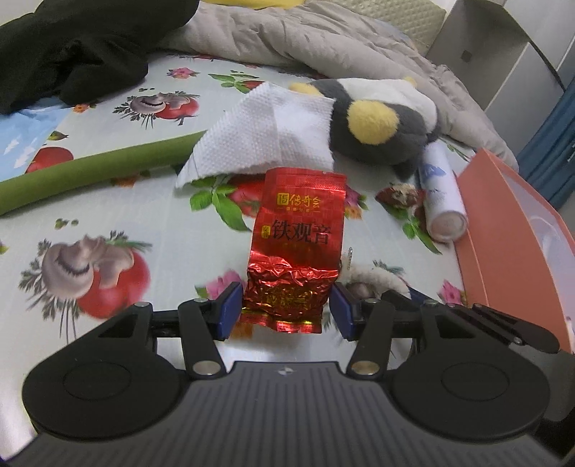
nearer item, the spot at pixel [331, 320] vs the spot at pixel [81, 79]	the spot at pixel [331, 320]
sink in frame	0
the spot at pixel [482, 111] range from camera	0.870 m
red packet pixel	[297, 244]
